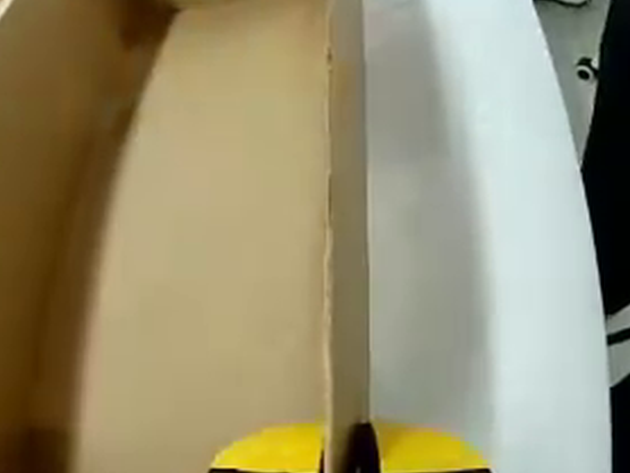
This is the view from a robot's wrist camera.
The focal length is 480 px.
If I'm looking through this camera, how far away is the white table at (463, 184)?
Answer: 18.6 centimetres
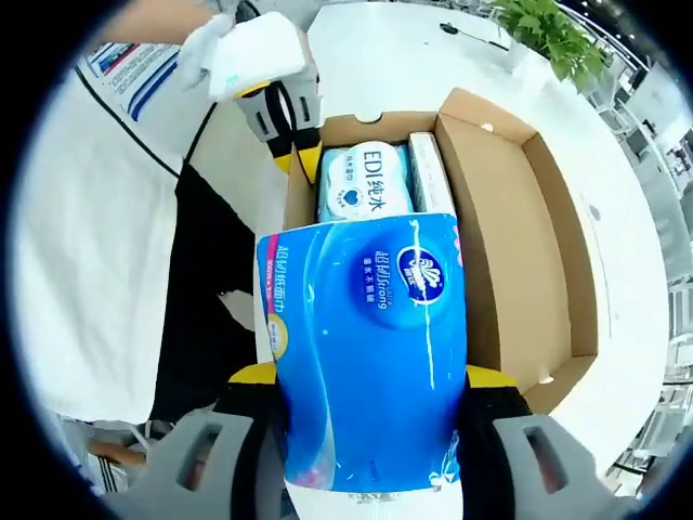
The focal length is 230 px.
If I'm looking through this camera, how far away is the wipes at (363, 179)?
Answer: 21.4 centimetres
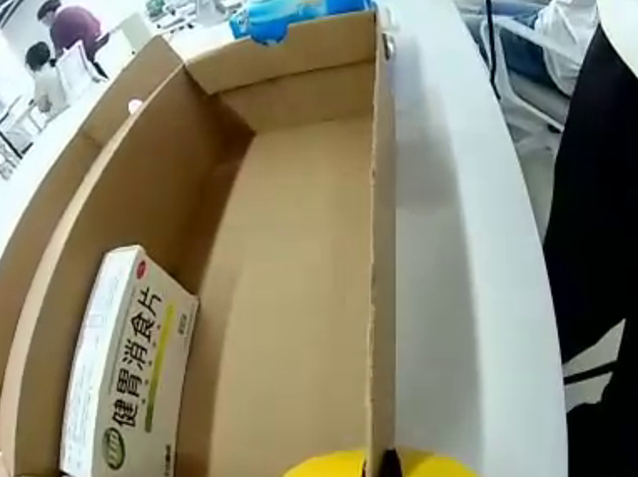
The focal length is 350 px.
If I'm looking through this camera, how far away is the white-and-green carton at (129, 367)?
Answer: 14.7 centimetres
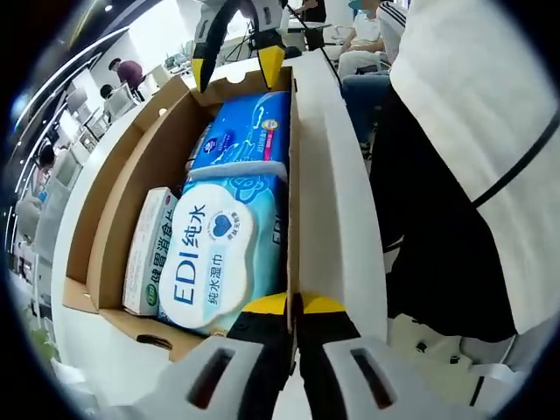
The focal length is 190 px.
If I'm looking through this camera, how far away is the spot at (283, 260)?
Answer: 14.1 centimetres
